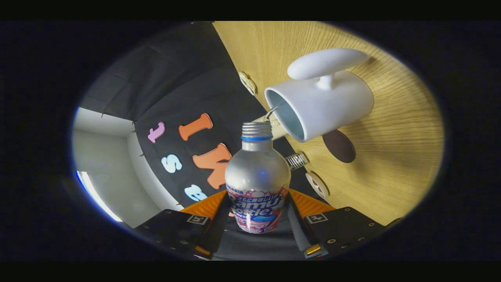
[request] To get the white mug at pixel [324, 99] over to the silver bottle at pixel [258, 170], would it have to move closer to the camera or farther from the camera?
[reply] Farther.
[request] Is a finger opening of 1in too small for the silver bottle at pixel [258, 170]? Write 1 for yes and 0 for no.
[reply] 1
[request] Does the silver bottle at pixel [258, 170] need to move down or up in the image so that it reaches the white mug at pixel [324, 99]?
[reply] Up.
